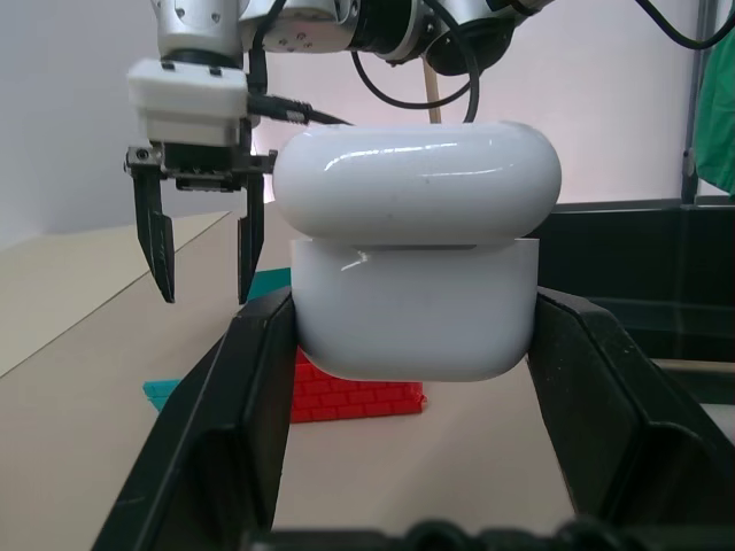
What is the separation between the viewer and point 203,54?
0.779 feet

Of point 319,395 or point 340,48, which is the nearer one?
point 319,395

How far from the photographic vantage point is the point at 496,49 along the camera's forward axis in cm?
33.8

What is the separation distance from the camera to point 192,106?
0.185m

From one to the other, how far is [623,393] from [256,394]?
1.99 inches

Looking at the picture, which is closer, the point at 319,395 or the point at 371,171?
the point at 371,171

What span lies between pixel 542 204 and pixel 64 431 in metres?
0.288

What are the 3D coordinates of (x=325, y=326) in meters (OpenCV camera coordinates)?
(-0.008, 0.009, 0.086)

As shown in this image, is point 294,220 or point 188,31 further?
point 188,31

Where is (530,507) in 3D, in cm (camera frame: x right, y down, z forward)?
(5.6, 8.0, 15.5)

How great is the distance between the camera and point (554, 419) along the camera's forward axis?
0.267 ft

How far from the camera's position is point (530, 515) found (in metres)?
0.152

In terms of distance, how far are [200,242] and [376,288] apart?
532 millimetres

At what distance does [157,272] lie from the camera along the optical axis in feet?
0.761

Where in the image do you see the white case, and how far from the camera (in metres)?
(419, 247), 0.083 metres

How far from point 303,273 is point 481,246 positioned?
1.33 inches

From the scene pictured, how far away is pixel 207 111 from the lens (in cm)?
18.9

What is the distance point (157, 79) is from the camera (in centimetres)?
19.9
